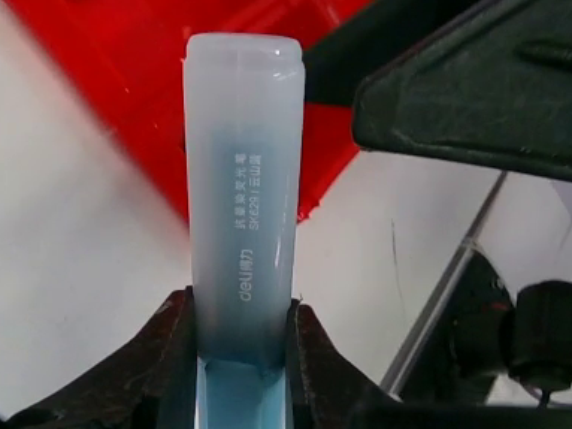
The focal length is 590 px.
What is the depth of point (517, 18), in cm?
11.0
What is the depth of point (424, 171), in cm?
61.1
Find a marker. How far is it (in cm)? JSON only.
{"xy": [242, 78], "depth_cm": 11.0}
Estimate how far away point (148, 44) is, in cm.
43.0
